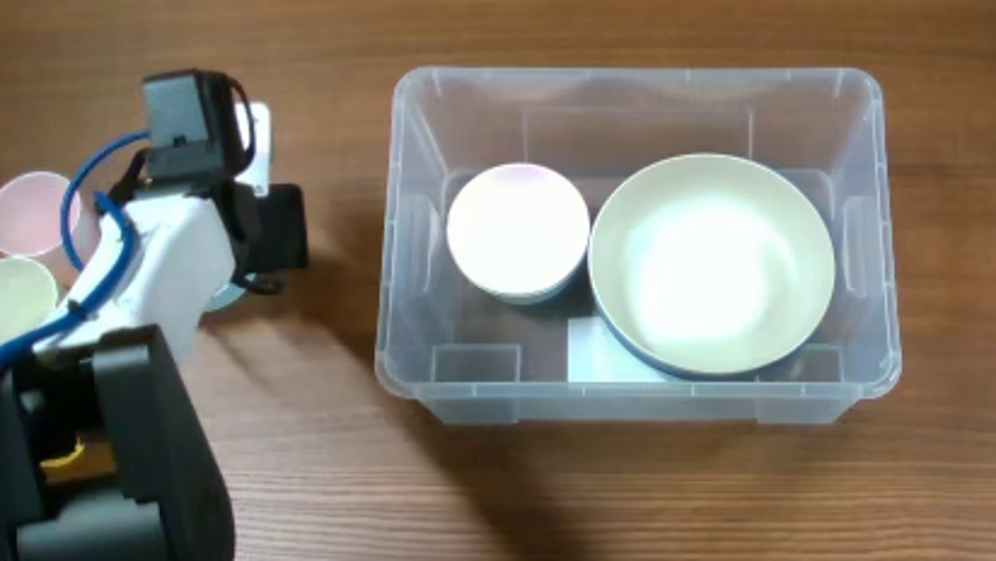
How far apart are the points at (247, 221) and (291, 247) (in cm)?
15.7
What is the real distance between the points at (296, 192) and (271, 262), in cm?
5.8
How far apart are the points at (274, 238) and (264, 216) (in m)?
0.052
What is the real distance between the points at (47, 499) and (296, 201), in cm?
40.3
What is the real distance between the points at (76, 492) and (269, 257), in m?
0.382
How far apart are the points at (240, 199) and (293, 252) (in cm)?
16.6
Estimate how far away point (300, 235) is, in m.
0.862
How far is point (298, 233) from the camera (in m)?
0.861
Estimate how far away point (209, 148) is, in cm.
72.6
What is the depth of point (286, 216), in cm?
85.8
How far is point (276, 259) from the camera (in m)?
0.860
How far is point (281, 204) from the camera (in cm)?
85.7
